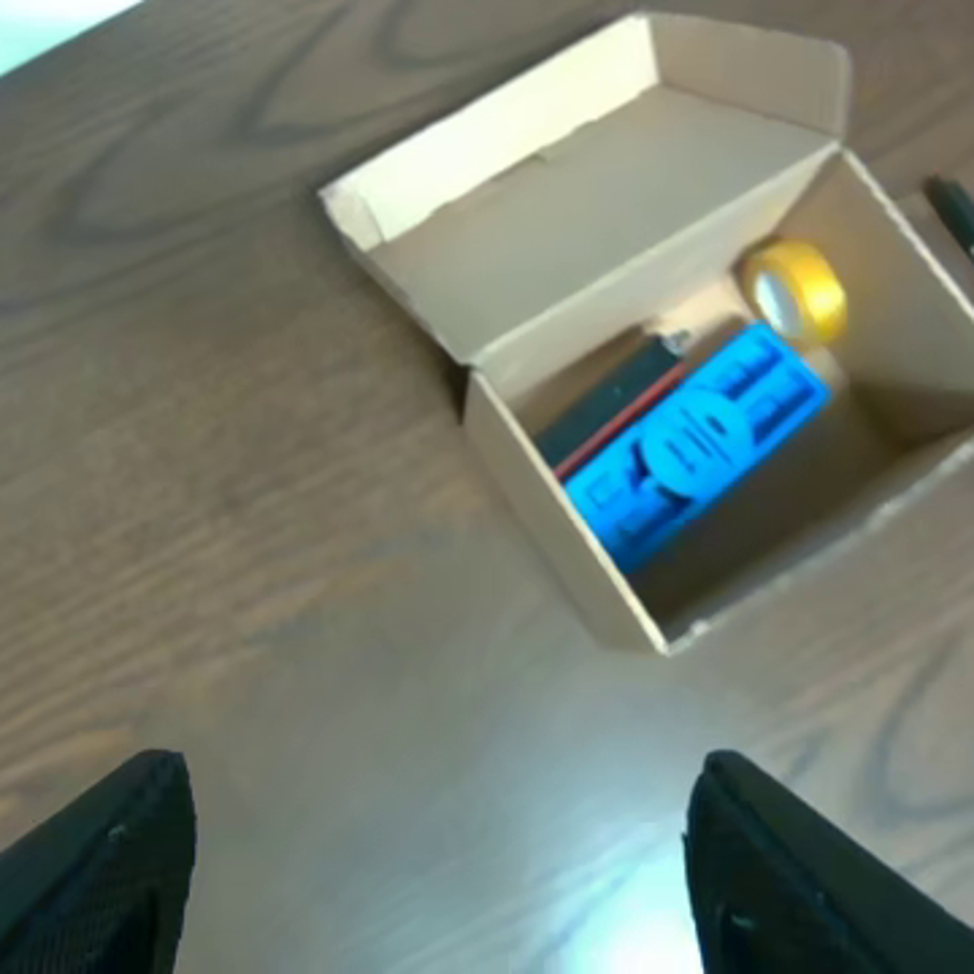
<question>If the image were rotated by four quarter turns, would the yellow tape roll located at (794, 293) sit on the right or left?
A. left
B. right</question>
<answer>B</answer>
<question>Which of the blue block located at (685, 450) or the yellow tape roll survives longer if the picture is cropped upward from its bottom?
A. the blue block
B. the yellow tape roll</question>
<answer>B</answer>
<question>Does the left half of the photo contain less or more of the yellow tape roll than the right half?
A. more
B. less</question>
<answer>B</answer>
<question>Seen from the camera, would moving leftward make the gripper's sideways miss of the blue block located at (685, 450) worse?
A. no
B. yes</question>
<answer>B</answer>
